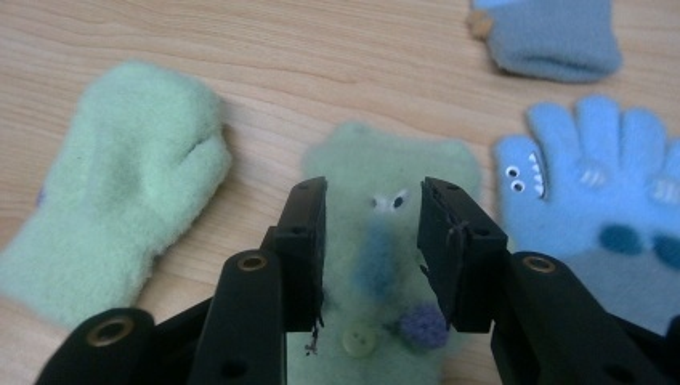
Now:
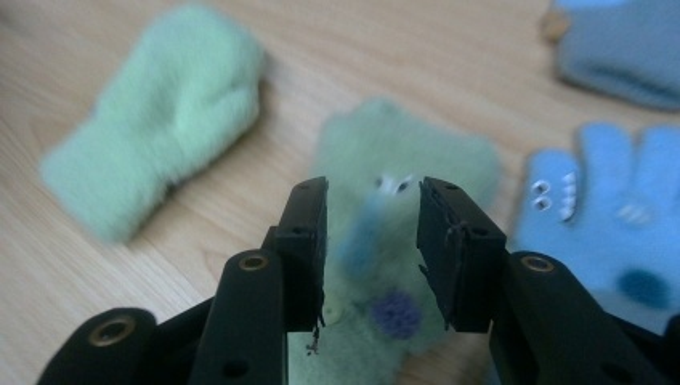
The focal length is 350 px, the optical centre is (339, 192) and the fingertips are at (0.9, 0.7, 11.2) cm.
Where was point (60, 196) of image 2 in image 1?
[27, 303]
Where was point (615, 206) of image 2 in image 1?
[576, 174]
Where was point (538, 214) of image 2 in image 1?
[517, 196]
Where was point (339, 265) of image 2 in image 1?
[361, 291]
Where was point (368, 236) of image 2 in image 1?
[382, 259]
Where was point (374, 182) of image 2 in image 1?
[370, 203]
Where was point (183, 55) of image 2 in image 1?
[135, 116]
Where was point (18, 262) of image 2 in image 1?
out of view
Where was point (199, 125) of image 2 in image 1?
[173, 187]
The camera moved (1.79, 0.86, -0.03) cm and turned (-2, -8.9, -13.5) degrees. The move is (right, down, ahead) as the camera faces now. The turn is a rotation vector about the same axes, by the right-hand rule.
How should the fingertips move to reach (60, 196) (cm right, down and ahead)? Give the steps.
In image 1: (27, 303)
Lens distortion: small
With the camera's turn undone = (27, 303) rotated by (2, 8.9, 13.5) degrees = (101, 217)
Shift in x = 101 - 60 = 41 px
Pixels from centre = 101 - 339 = -238 px
Depth = (focal length * move right - pixels from centre * move ahead) / shift = (350 * 1.79 - (-238) * (-0.03)) / 41 = (626.5 - 7.14) / 41 = 619.36 / 41 = 15.1 cm
Right of the camera ≈ -12.2 cm
Down from the camera ≈ 0.2 cm
From the fingertips = (right, down, depth) - fingertips = (-12.2, 0.2, 15.1) - (0.9, 0.7, 11.2) = (-13.1, -0.5, 3.9) cm
If I closed now, would that point be between the fingertips? no
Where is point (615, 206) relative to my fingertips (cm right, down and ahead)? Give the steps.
In image 1: (576, 174)
Lens distortion: small
With the camera's turn undone = (576, 174) rotated by (2, 8.9, 13.5) degrees = (664, 229)
Shift in x = 664 - 615 = 49 px
Pixels from centre = 664 - 339 = 325 px
Depth = (focal length * move right - pixels from centre * move ahead) / shift = (350 * 1.79 - 325 * (-0.03)) / 49 = (626.5 - (-9.75)) / 49 = 636.25 / 49 = 13.0 cm
Right of the camera = (x - centre x) * depth / focal length = (615 - 339) * 13.0 / 350 = 10.3 cm
Down from the camera = (y - centre y) * depth / focal length = (206 - 192) * 13.0 / 350 = 0.5 cm
From the fingertips = (right, down, depth) - fingertips = (10.3, 0.5, 13.0) - (0.9, 0.7, 11.2) = (9.4, -0.2, 1.8) cm
If I closed now, would that point be between the fingertips? no
